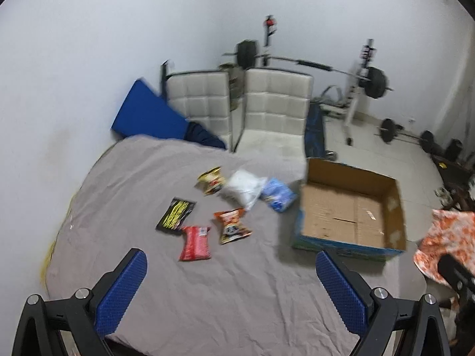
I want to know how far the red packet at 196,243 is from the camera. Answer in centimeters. I'd say 49.8 cm.
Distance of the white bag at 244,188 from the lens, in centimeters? About 57.1 cm.
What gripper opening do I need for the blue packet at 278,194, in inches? Close to 3.6 in.
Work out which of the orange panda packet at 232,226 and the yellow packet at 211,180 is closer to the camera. The orange panda packet.
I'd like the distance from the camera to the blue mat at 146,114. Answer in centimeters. The blue mat at 146,114 sits about 85.8 cm away.
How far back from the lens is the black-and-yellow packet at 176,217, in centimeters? I'd estimate 55.9 cm.
